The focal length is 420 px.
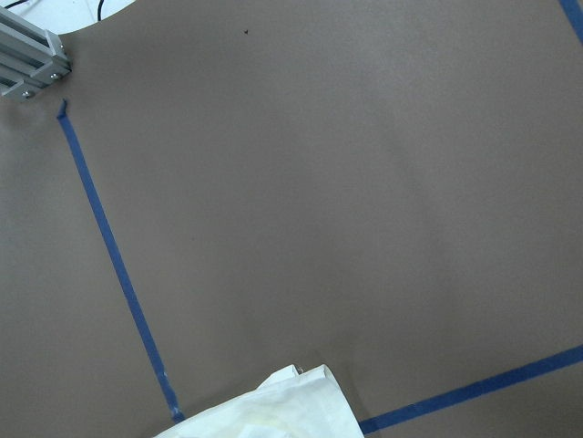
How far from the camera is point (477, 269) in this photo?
0.300 m

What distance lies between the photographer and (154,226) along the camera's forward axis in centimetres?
36.0

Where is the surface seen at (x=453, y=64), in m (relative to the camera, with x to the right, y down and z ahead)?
(0.117, -0.112, 0.307)

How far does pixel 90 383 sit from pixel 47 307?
79 mm

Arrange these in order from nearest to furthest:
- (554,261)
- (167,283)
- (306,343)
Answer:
1. (554,261)
2. (306,343)
3. (167,283)

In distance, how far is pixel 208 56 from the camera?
1.158 feet

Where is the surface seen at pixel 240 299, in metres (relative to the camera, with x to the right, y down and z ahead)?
(-0.043, 0.066, 0.341)

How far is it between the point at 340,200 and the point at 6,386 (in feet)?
1.162

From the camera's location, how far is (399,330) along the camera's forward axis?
0.311m

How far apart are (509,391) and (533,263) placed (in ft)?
0.297

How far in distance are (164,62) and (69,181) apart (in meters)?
0.137

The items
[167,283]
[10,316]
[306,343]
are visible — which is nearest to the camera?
[306,343]

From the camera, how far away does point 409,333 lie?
30.9 cm

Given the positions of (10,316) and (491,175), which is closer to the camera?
(491,175)

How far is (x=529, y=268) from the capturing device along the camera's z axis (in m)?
0.292

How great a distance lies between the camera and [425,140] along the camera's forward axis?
0.311m

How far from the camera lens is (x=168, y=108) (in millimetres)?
360

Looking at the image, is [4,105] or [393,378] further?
[4,105]

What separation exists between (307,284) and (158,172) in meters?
0.159

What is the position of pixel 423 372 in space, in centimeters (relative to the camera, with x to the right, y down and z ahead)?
(9.5, 11.3, 30.6)

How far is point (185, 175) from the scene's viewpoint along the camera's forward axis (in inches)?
13.98

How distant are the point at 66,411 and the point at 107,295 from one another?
0.112 metres
